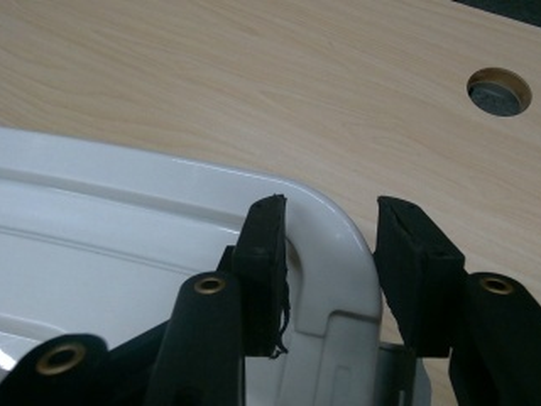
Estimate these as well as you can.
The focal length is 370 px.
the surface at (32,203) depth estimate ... 16.6 centimeters
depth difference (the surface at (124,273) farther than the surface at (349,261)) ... 7.0 centimeters
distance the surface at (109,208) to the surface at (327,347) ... 10.4 centimeters
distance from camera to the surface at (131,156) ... 13.6 centimeters
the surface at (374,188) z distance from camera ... 25.7 centimeters
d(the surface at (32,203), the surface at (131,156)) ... 6.3 centimeters
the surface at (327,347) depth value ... 8.2 centimeters
